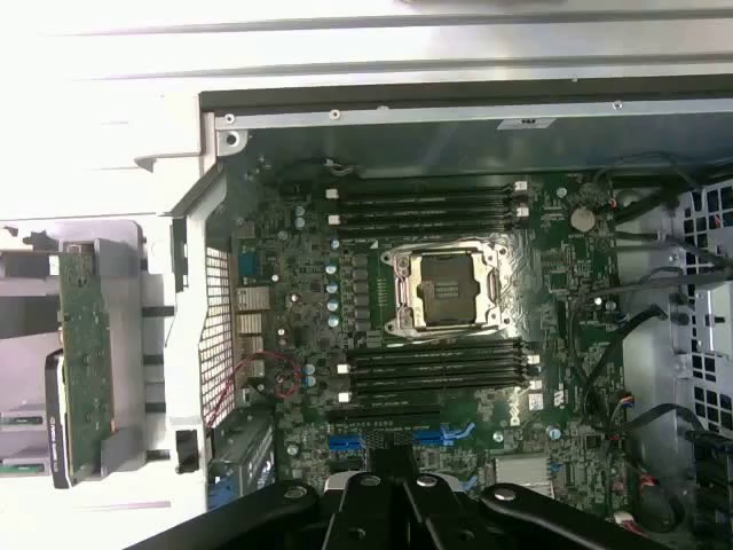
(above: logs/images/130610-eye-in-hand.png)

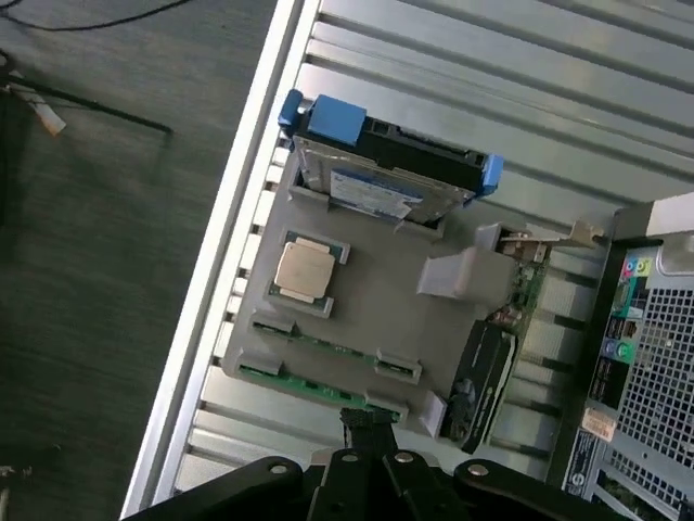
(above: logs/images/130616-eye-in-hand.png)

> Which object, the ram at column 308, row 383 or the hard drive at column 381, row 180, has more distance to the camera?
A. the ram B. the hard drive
A
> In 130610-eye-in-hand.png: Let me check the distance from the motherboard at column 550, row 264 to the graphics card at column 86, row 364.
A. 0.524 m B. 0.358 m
B
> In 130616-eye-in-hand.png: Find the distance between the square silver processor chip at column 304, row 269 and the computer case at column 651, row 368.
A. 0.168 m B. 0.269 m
B
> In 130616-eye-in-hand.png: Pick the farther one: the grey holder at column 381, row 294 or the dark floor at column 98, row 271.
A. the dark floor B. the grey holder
A
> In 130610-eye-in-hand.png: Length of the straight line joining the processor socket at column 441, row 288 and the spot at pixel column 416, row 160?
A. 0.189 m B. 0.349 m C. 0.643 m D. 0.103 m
D
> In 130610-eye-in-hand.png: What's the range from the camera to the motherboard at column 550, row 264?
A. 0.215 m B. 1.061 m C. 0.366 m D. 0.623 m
C
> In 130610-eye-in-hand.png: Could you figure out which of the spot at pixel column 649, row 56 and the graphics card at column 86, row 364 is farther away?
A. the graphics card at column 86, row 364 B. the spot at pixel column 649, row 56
B
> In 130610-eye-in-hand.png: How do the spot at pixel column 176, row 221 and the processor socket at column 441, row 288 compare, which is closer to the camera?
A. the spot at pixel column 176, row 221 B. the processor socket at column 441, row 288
A
